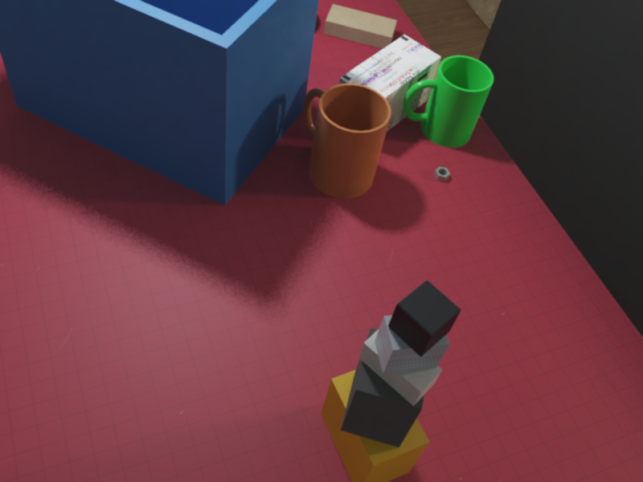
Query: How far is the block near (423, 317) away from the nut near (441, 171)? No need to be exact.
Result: 0.45 m
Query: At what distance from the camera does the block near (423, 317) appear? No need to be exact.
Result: 0.43 m
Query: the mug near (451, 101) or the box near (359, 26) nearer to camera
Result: the mug
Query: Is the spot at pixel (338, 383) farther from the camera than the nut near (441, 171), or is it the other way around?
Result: the nut near (441, 171)
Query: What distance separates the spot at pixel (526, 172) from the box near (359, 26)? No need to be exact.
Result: 0.51 m
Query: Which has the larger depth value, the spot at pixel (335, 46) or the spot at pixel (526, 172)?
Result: the spot at pixel (526, 172)
